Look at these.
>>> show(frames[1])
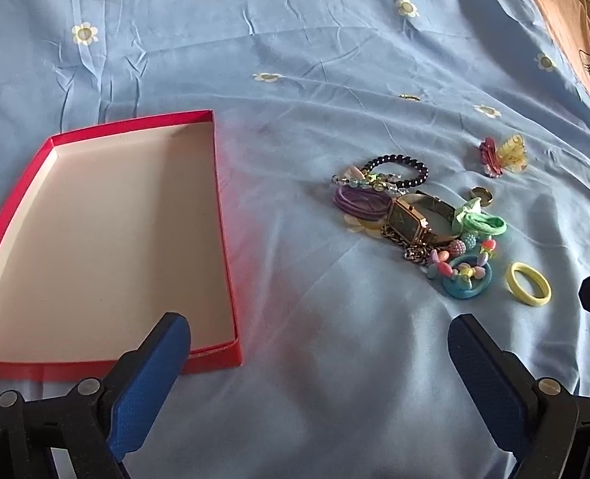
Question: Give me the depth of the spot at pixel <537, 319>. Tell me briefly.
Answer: About 0.173 m from the camera.

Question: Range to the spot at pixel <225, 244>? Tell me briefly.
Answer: It's about 0.226 m away.

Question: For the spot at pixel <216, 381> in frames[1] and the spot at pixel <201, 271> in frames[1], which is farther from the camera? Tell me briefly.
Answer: My answer is the spot at pixel <201, 271> in frames[1].

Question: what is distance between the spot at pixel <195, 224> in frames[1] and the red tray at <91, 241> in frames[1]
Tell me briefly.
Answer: Looks like 0.093 m.

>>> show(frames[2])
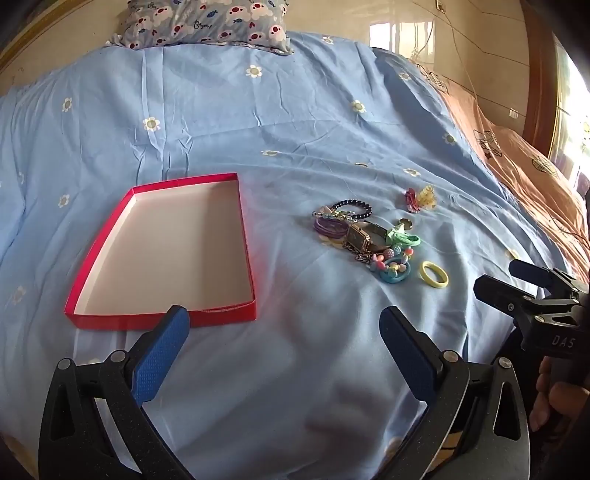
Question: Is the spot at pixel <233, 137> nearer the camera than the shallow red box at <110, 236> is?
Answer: nope

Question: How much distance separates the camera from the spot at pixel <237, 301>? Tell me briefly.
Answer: Approximately 0.213 m.

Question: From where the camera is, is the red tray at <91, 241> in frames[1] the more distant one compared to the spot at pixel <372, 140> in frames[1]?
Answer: nope

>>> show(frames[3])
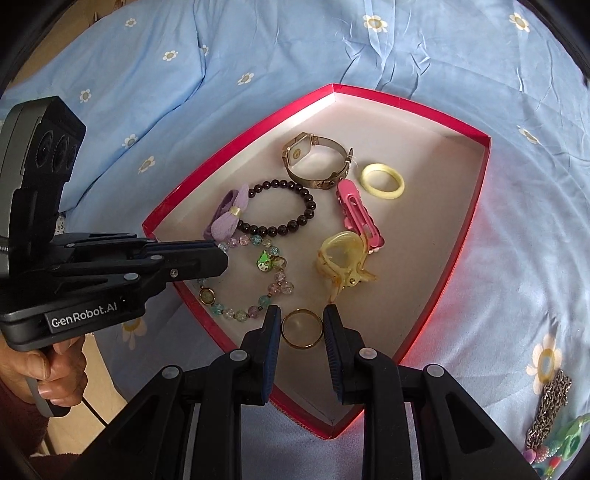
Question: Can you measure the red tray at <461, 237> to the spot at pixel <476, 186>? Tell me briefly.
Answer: The distance is about 0.074 m.

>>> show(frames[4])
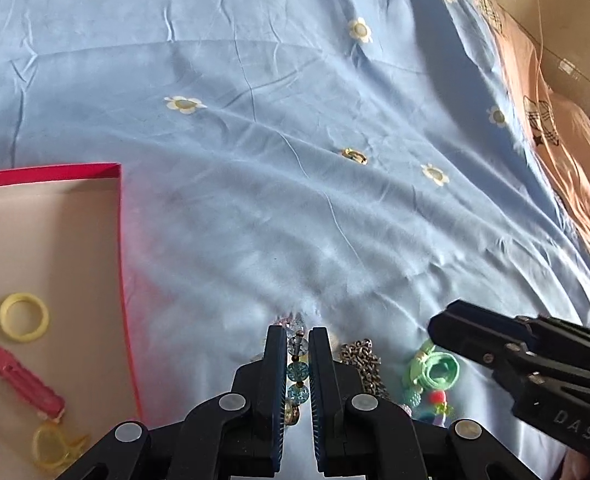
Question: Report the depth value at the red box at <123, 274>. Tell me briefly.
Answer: 0.214 m from the camera.

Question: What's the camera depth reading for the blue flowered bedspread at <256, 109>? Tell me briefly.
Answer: I'd estimate 0.389 m.

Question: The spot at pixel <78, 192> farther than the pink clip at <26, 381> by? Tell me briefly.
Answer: By about 0.108 m.

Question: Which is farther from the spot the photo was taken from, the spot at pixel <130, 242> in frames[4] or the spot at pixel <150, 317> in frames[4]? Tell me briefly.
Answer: Looks like the spot at pixel <130, 242> in frames[4].

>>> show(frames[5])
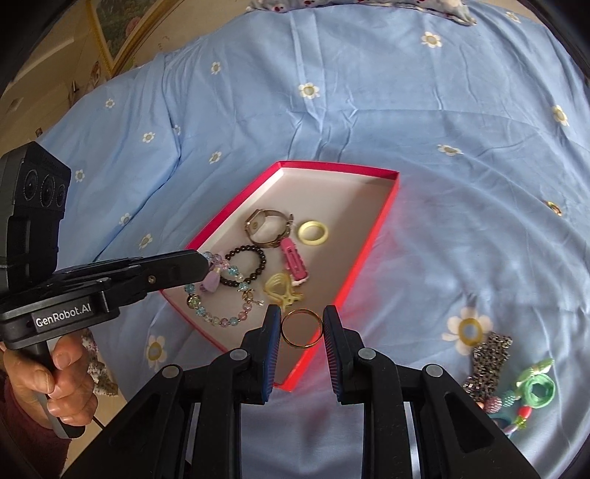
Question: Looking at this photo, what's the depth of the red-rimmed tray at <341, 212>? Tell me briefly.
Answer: About 0.283 m from the camera.

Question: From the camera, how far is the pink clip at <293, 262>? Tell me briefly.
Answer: I'd say 0.239 m.

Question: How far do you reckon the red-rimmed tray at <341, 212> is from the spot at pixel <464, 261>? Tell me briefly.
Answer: 0.163 m

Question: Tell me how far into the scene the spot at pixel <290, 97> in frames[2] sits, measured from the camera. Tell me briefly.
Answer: Maybe 0.557 m.

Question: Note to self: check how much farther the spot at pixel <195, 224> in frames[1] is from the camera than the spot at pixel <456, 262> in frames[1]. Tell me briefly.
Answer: The spot at pixel <195, 224> in frames[1] is 0.039 m farther back.

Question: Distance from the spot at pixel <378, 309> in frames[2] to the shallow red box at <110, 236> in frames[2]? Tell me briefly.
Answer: Around 0.363 m.

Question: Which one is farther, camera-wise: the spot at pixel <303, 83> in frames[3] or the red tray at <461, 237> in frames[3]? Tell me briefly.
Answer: The spot at pixel <303, 83> in frames[3] is the farther one.

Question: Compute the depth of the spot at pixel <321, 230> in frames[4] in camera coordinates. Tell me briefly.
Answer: 0.292 m.

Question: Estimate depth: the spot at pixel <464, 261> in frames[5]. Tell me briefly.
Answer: I'd say 0.182 m.

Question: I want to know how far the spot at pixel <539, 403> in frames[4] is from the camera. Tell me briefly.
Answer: The spot at pixel <539, 403> in frames[4] sits about 0.093 m away.

